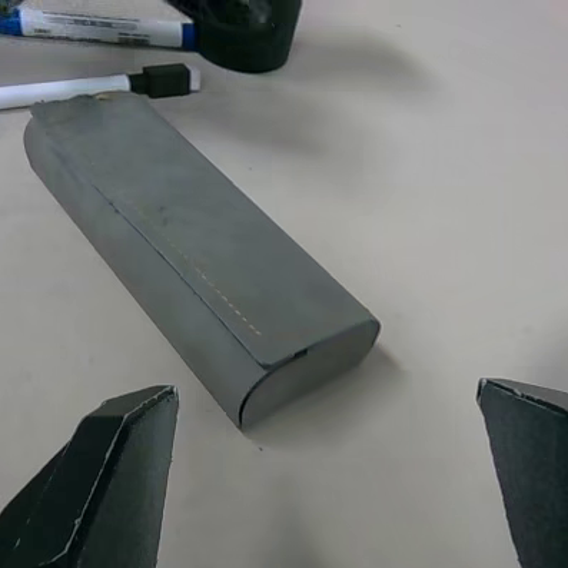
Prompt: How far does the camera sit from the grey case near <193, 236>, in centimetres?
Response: 17.4 centimetres

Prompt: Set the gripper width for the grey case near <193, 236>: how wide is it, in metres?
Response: 0.051 metres

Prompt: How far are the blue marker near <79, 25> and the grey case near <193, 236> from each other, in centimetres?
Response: 18.7 centimetres

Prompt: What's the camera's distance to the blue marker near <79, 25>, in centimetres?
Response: 28.6 centimetres

